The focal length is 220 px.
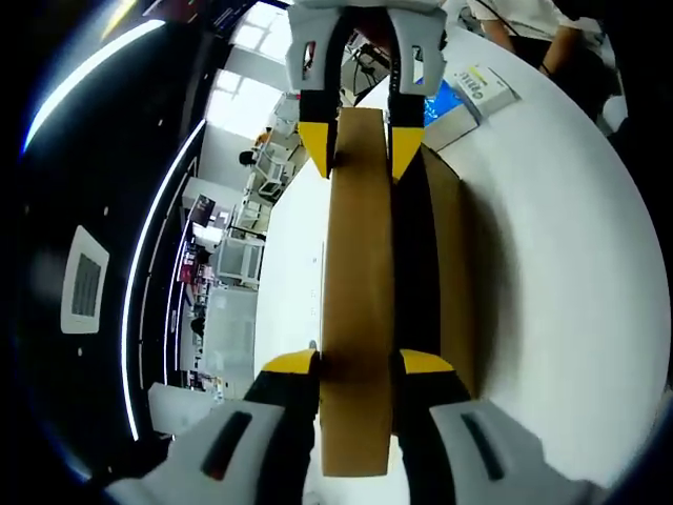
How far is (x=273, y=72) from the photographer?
3.18 metres

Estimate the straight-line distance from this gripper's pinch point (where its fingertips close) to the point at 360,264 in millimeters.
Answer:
46

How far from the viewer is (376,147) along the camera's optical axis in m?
0.16

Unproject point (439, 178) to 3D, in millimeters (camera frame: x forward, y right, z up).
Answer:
(209, 90, 80)

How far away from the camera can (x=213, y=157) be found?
460.7cm

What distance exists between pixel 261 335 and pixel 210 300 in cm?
38.3

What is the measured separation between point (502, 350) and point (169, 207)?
5.89 m

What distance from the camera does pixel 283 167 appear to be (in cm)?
372.7

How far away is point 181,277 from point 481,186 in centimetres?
370.5

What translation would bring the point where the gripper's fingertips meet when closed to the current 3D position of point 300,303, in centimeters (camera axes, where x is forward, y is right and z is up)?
(44.6, -13.5, -7.7)

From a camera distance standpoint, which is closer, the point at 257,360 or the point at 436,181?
the point at 436,181

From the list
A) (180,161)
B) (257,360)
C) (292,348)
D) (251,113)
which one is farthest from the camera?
(251,113)

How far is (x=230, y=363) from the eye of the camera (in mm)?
872

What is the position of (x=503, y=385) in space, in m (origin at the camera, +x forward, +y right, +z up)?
(0.157, 0.154, -0.132)

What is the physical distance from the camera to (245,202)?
3.59 metres

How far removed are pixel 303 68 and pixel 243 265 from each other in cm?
269.6

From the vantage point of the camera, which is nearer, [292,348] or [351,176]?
[351,176]

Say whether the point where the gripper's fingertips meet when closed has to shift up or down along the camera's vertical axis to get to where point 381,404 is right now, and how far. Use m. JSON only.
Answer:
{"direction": "down", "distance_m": 0.031}

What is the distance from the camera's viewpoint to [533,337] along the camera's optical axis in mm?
149

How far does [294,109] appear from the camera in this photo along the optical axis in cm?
223.3

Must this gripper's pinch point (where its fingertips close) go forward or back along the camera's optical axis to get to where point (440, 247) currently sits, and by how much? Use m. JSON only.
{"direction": "forward", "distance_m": 0.044}

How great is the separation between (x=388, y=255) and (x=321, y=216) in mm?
484

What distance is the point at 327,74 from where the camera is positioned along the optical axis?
0.10 m

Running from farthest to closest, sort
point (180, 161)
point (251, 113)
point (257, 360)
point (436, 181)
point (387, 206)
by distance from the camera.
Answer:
point (251, 113), point (180, 161), point (257, 360), point (436, 181), point (387, 206)

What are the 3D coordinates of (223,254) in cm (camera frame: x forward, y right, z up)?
(229.9, -150.8, 1.5)

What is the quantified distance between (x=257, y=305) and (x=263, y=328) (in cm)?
24.0
